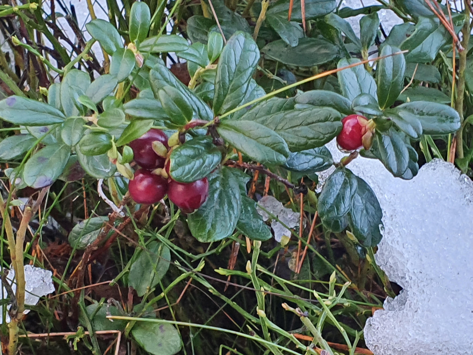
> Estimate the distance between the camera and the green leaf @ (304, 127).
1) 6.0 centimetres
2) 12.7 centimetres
2) 12.7 centimetres
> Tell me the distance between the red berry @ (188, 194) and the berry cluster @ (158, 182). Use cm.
0.7 centimetres
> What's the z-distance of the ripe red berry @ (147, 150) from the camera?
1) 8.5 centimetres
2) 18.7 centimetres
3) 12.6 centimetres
3) 12.6 centimetres
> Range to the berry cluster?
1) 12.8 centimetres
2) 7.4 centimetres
1) 12.8 centimetres
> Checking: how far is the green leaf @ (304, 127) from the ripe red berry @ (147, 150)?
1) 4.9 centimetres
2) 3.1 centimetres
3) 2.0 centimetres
2) 3.1 centimetres
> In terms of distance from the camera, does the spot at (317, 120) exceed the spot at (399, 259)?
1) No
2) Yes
1) No
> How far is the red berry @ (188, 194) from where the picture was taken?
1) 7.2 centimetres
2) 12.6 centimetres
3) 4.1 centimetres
2) 12.6 centimetres
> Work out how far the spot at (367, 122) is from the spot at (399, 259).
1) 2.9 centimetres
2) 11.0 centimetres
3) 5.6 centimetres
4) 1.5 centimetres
3) 5.6 centimetres
